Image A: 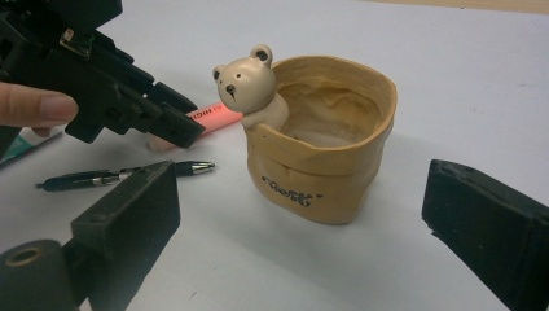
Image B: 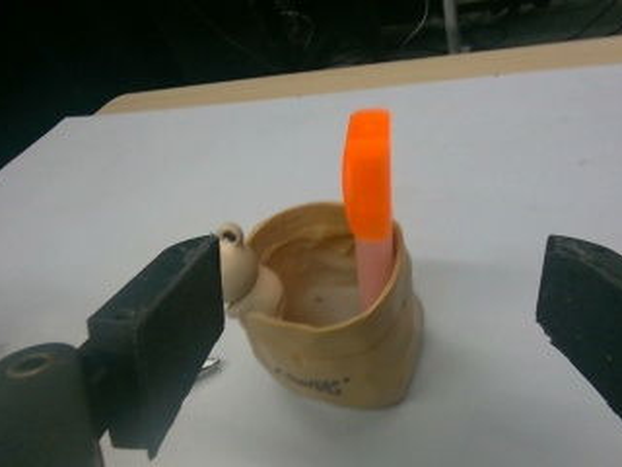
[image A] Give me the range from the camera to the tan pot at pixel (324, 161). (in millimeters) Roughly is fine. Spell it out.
One hundred twenty-five millimetres.
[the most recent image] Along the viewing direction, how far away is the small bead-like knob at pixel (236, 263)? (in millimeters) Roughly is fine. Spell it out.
One hundred fifty-four millimetres.
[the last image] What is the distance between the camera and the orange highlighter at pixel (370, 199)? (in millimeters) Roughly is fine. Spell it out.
One hundred thirty-seven millimetres.
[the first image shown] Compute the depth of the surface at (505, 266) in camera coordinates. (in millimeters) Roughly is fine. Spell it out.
Sixty-seven millimetres.
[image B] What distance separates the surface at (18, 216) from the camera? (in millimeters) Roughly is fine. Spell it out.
Four hundred fifty-nine millimetres.
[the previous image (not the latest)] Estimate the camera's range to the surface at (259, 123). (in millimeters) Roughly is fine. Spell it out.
One hundred thirty-one millimetres.
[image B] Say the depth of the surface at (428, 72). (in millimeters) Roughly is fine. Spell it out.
Four hundred thirty-one millimetres.
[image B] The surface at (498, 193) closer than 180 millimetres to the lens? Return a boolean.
False
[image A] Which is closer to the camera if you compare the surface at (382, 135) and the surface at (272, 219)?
The surface at (382, 135).
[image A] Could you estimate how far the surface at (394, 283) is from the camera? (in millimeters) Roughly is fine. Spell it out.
One hundred fifty millimetres.
